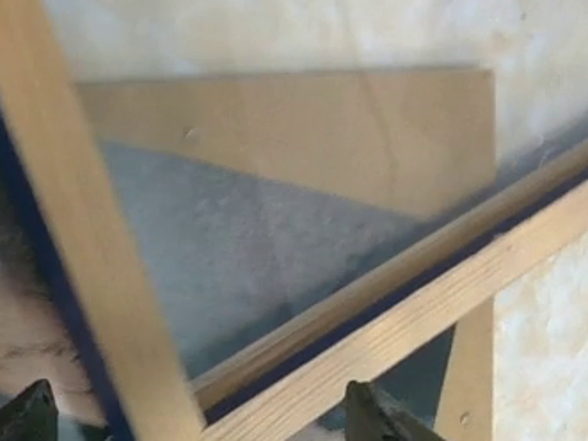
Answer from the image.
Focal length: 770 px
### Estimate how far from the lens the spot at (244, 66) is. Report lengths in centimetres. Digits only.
19.9

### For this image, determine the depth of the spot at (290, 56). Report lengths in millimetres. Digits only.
208

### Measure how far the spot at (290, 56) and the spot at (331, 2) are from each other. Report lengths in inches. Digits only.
0.8

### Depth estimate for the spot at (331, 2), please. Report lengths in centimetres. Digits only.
21.5

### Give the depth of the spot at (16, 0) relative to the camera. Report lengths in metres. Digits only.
0.143

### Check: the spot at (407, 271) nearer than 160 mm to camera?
No.

